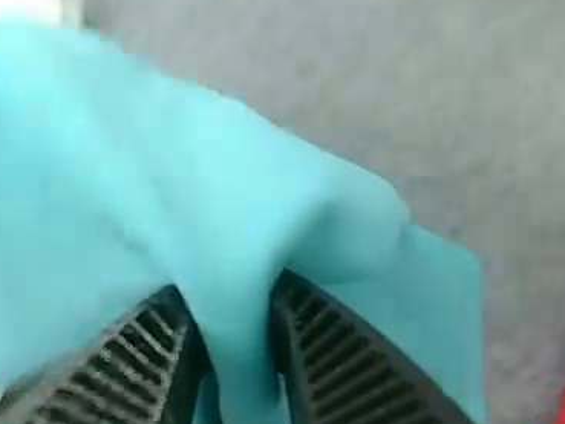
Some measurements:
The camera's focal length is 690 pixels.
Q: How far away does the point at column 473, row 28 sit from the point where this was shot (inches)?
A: 14.4
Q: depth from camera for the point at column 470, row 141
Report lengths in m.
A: 0.352
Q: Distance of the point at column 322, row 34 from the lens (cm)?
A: 36.8
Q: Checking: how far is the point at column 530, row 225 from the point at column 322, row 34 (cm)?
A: 14.5
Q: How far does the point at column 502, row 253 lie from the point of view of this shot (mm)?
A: 338
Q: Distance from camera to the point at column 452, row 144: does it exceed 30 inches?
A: No
